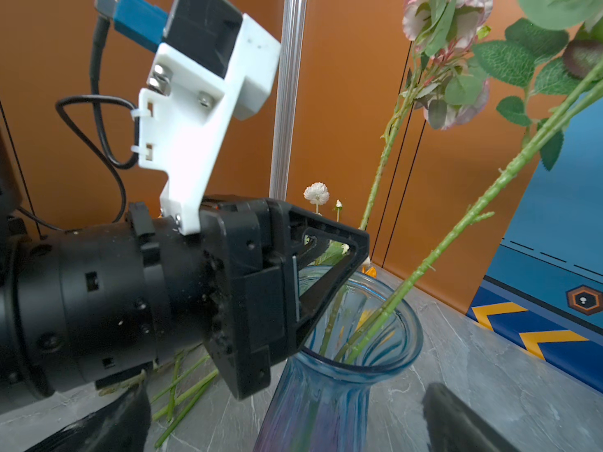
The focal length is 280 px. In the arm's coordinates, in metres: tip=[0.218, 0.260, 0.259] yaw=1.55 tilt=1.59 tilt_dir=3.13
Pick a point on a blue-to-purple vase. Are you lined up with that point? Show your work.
Blue-to-purple vase: pixel (328, 410)
Going straight down, the gripper lands: below the image
Gap right in the image ≈ 0.039 m
Gap up in the image ≈ 0.056 m
Image right, in the arm's axes = (cos(yaw), sin(yaw)) = (cos(1.55), sin(1.55)) = (0.021, 1.000)
Image up, in the arm's axes = (-sin(yaw), cos(yaw)) = (-1.000, 0.021)
Move = gap right · image right + gap up · image up = 0.039 · (0.021, 1.000) + 0.056 · (-1.000, 0.021) = (-0.055, 0.040) m
Goal = tip + move = (0.218, 0.260) + (-0.055, 0.040) = (0.163, 0.300) m
Distance to move = √((-0.055)² + 0.040²) = 0.068 m
Lined up (within 0.02 m)? 0.068 ≥ 0.02, so no
